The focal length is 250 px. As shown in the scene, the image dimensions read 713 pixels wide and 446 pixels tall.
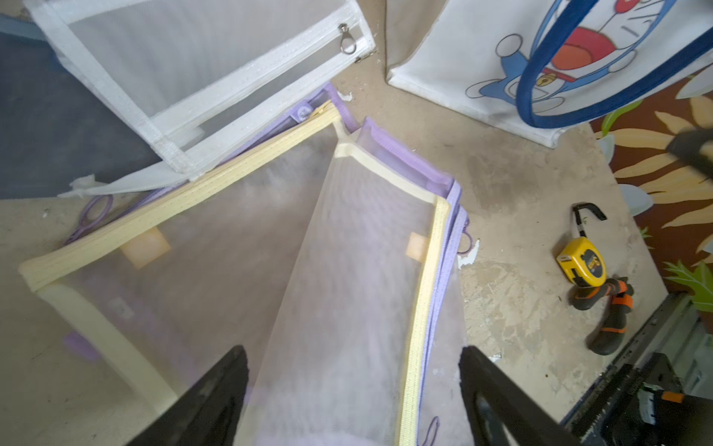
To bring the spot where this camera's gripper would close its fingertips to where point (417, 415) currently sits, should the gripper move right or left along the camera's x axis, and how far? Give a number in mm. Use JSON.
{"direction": "right", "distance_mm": 45}

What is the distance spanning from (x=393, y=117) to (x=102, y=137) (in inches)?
9.71

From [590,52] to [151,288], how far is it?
1.395ft

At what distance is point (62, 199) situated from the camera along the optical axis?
0.496ft

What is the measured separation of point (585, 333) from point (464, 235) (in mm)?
217

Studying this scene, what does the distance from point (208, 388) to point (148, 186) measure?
13.3cm

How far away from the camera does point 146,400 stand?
136 millimetres

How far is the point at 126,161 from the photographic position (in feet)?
0.532

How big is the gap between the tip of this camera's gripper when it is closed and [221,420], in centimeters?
4.7

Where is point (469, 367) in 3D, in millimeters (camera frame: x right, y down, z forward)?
(41, 49, 89)

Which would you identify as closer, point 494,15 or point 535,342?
point 494,15

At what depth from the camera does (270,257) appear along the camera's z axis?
0.624 ft

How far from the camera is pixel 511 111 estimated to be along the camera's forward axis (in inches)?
13.57

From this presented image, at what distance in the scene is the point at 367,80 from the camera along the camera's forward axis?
28.1cm

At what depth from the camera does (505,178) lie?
0.337 metres

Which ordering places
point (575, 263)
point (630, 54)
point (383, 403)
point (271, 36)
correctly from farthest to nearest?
point (575, 263), point (630, 54), point (271, 36), point (383, 403)

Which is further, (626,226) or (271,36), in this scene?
(626,226)

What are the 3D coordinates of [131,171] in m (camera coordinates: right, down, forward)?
(-0.145, -0.030, 0.162)

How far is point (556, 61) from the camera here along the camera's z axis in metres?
0.261

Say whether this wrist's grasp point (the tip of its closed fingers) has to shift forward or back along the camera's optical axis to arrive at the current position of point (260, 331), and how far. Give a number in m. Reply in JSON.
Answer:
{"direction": "forward", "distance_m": 0.080}

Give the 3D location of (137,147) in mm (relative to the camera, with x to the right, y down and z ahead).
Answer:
(-145, -46, 166)

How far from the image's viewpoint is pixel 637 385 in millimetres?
327

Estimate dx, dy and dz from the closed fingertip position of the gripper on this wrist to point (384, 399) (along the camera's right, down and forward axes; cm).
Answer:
(2.1, 6.7, 7.9)

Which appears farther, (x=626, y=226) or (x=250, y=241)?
(x=626, y=226)

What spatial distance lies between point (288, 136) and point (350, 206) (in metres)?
0.076

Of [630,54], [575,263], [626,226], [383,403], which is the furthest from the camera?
[626,226]

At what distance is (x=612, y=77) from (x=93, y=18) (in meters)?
0.458
